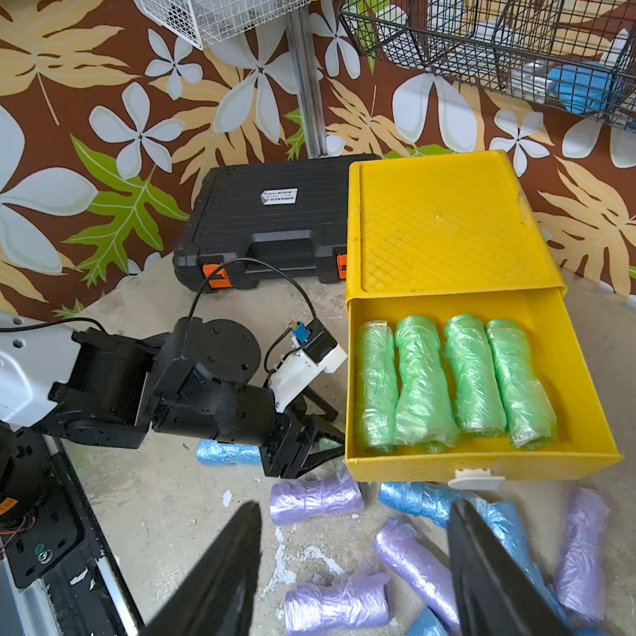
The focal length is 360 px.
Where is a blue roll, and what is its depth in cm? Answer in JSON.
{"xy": [214, 453], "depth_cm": 44.4}
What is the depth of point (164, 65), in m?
0.600
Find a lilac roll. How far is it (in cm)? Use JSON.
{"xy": [402, 553], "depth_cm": 36.4}
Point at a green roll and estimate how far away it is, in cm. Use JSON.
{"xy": [479, 416], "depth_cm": 28.3}
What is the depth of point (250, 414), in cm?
35.4
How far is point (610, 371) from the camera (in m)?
0.491
